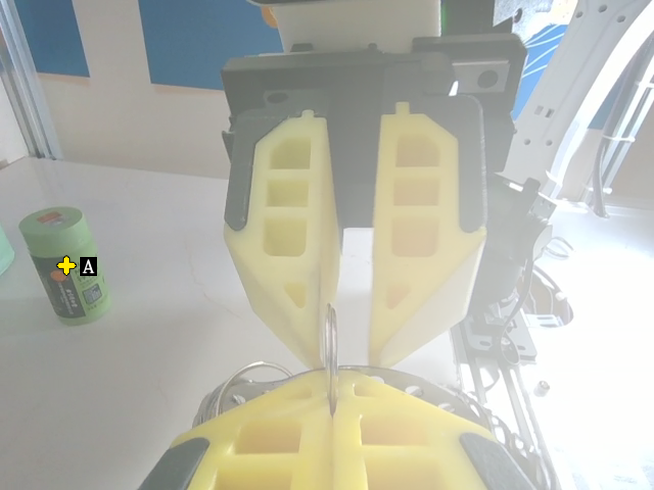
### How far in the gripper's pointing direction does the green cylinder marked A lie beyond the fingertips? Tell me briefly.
Roughly 24.1 cm ahead of the tips.

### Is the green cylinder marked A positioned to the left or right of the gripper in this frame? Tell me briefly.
Hmm, left.

